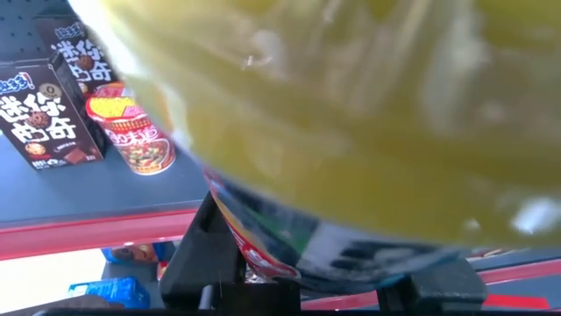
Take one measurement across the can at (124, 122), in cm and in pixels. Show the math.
True span ≈ 12.8 cm
Edge pixels: (98, 89), (163, 170)
Span in the image = sqrt((163 - 98)^2 + (170 - 89)^2) = 104 px
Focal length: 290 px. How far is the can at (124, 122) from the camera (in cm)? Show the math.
Distance from the camera = focal length * true span / span in the image = 290 * 12.8 / 104 = 35.7 cm
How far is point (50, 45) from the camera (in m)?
0.42
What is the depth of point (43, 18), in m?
0.41
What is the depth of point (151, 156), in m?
0.37
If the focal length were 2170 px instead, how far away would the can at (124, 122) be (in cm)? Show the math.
Distance from the camera = focal length * true span / span in the image = 2170 * 12.8 / 104 = 267.1 cm
